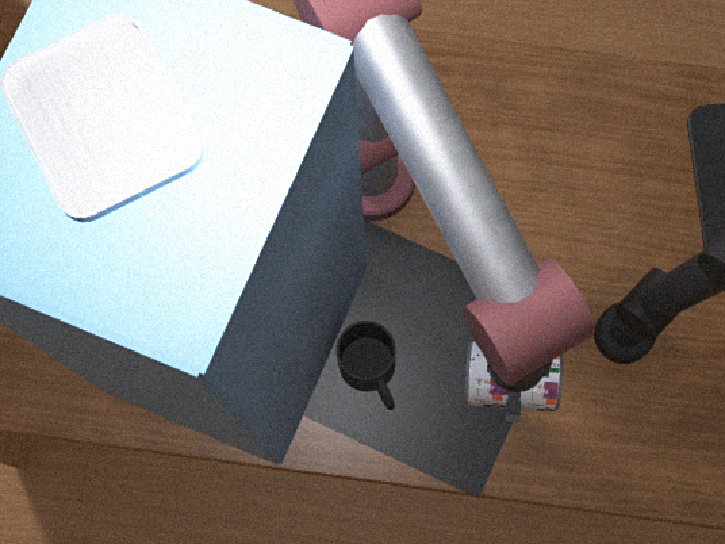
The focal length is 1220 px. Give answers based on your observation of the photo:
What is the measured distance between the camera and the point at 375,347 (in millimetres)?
1542

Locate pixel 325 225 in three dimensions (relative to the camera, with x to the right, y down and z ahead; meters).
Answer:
(-0.034, -0.043, 1.120)

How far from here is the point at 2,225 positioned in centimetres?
89.3

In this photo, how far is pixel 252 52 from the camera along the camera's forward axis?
3.028 ft

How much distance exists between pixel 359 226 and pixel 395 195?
0.732ft

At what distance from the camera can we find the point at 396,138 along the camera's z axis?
1136 millimetres

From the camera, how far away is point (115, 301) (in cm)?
87.7

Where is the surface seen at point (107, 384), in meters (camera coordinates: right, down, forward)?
(-0.284, 0.126, 1.364)

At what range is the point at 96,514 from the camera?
2143 millimetres

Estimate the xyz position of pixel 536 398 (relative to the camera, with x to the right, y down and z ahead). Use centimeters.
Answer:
(19.8, 14.4, 137.9)

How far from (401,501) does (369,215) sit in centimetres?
75.1

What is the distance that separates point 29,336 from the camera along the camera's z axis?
45.12 inches

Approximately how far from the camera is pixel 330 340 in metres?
1.500

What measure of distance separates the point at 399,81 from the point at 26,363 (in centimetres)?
69.6

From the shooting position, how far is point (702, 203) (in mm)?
1577

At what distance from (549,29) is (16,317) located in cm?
158.5
